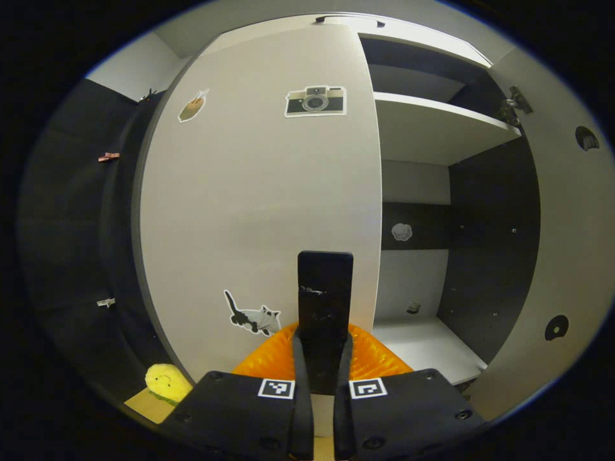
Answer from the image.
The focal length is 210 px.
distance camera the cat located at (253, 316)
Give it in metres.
0.160 m.
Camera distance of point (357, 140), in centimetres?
13.7 cm.
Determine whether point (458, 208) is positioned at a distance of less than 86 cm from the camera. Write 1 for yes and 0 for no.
1
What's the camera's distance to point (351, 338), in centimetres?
10.2 cm.
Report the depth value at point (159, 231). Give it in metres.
0.172 m.
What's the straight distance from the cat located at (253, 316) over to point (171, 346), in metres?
0.165 m.
